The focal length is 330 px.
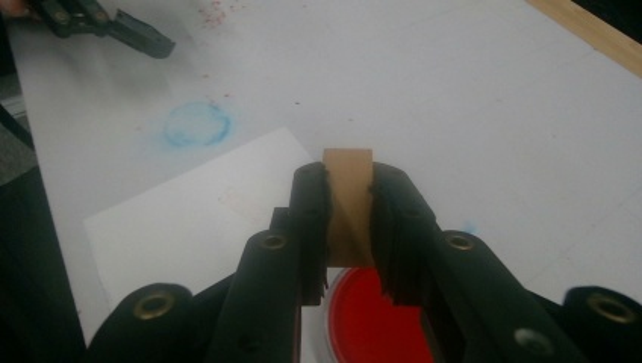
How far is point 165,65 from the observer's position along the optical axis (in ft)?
0.92

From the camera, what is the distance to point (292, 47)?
0.995ft

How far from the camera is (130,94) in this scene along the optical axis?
0.853 feet

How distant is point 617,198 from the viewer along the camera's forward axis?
0.24m

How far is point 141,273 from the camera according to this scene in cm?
18.9

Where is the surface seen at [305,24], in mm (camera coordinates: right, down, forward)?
(-15, -154, 322)

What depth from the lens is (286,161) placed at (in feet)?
0.78

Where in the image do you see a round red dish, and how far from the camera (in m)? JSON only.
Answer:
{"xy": [374, 318], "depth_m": 0.175}

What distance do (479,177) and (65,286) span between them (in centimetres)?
27.7

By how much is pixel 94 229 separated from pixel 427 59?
30.0cm

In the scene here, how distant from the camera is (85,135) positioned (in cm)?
23.7

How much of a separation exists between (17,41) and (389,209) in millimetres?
364

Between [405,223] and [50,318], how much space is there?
205 millimetres

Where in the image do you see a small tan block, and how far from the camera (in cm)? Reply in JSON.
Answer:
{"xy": [347, 198], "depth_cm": 9.6}

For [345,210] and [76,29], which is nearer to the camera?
[345,210]

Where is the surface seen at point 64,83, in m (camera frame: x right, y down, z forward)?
(-0.204, -0.078, 0.261)

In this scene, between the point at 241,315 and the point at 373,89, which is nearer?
the point at 241,315

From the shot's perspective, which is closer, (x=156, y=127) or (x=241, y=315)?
(x=241, y=315)

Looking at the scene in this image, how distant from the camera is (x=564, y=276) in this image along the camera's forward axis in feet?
0.69
